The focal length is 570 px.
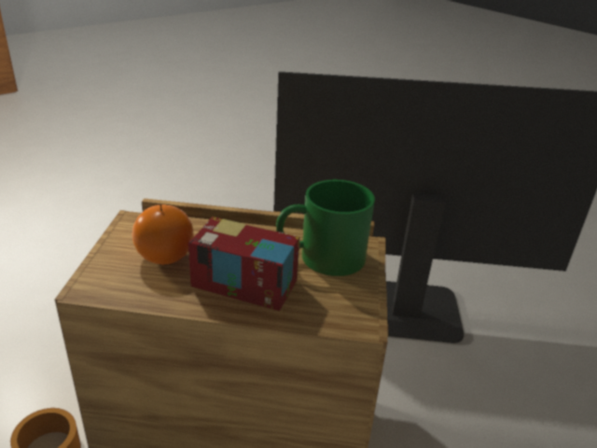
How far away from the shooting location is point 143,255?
704mm

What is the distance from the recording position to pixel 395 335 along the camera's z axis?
112.6cm

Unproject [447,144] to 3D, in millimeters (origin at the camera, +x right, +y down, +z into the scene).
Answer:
(254, -136, 994)

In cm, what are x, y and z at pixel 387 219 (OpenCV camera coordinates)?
(16.7, -0.8, 108.2)

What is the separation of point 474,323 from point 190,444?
65.6 cm

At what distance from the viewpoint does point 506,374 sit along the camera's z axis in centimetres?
106.5

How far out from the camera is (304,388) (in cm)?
68.4

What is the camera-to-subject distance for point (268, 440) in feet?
2.44

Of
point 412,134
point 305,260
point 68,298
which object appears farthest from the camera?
point 412,134

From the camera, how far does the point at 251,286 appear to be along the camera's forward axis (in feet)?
2.17

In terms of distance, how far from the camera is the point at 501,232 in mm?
1078

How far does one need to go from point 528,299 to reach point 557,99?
487mm

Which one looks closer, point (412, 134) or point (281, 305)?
point (281, 305)

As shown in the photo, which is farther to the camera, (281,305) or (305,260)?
(305,260)

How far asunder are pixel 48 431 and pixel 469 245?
0.81 metres

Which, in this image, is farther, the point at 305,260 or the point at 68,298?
the point at 305,260

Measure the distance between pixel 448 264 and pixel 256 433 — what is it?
75.1cm

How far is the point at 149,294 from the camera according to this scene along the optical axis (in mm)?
679

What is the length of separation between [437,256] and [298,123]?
0.38 meters

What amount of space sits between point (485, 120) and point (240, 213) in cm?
43.8

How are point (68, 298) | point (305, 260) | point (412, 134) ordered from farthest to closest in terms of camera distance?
point (412, 134) → point (305, 260) → point (68, 298)

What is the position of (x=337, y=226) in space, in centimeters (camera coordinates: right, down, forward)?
(4.6, 0.3, 69.0)

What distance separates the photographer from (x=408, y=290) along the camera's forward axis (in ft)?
3.72
